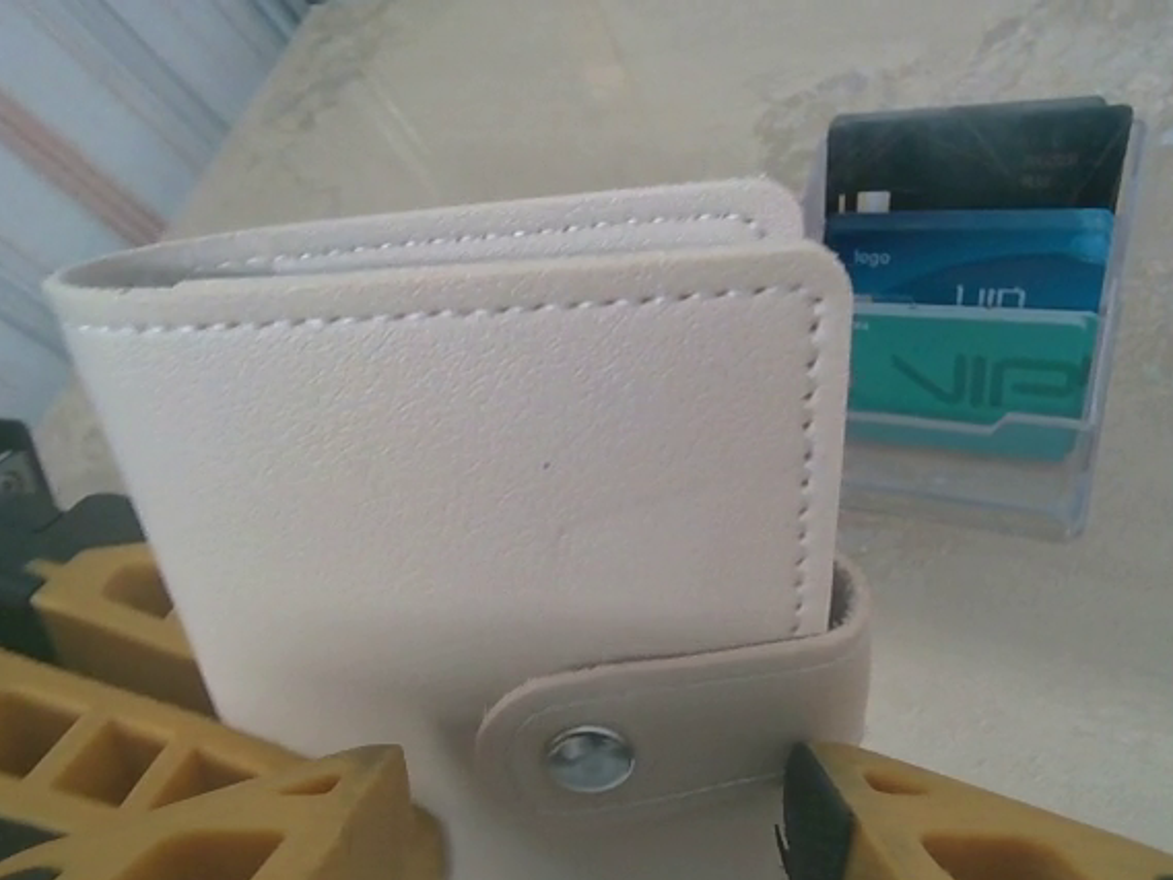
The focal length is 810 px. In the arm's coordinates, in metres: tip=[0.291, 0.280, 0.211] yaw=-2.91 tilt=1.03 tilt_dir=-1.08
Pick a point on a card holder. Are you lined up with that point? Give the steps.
Card holder: pixel (501, 518)
Spot straight below the gripper: (603, 782)
Gap right in the picture ≈ 0.002 m
Gap up in the picture ≈ 0.021 m
Picture right, in the arm's axes = (cos(yaw), sin(yaw)) = (cos(-2.91), sin(-2.91)) = (-0.973, -0.230)
Picture up, in the arm's axes = (-sin(yaw), cos(yaw)) = (0.230, -0.973)
Move = gap right · picture right + gap up · picture up = 0.002 · (-0.973, -0.230) + 0.021 · (0.230, -0.973) = (0.003, -0.021) m
Target = tip + move = (0.291, 0.280) + (0.003, -0.021) = (0.294, 0.259) m
Length of the move = √(0.003² + (-0.021)²) = 0.021 m
Lined up (within 0.02 m)? 0.021 ≥ 0.02, so no
